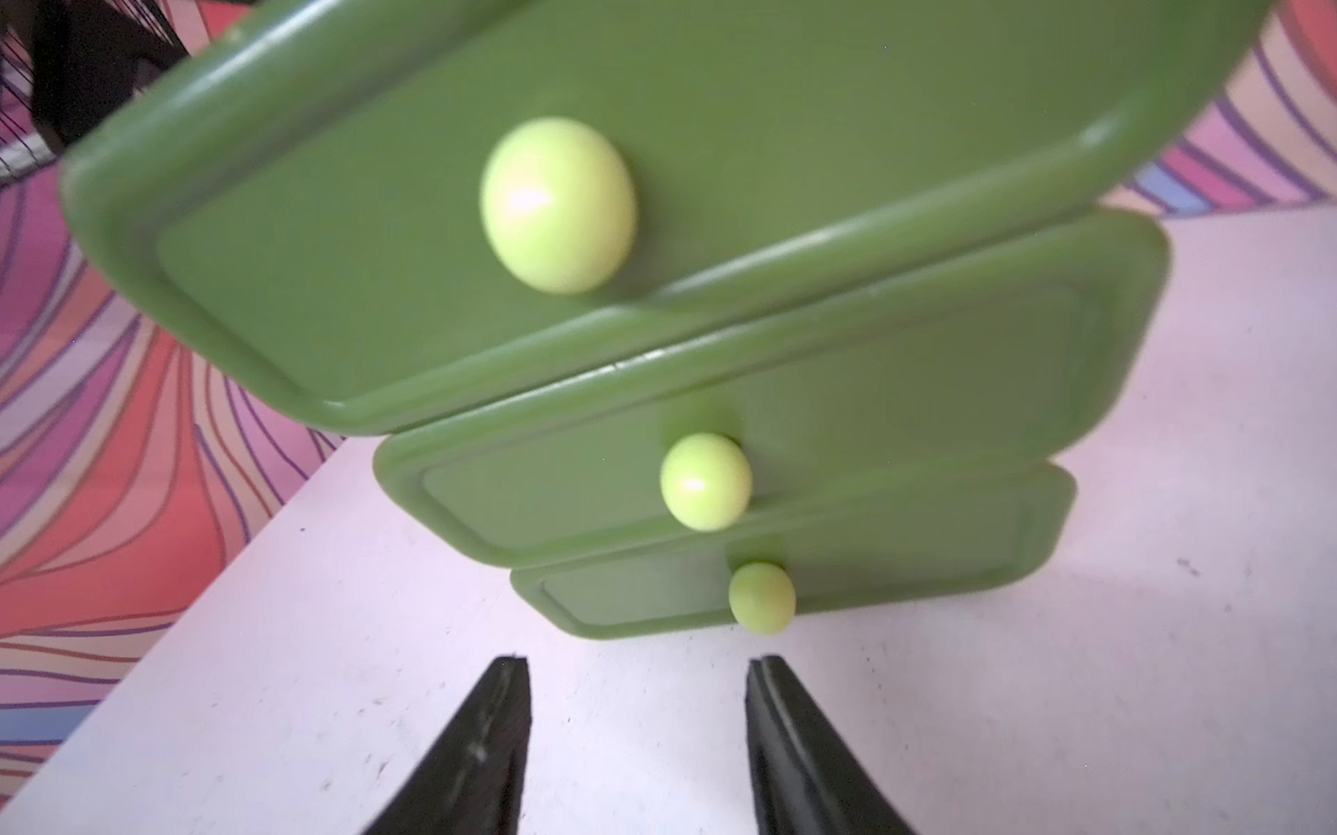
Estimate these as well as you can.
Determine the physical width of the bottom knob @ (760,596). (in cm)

About 2.4 centimeters.

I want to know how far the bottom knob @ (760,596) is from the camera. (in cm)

About 16.4 centimeters.

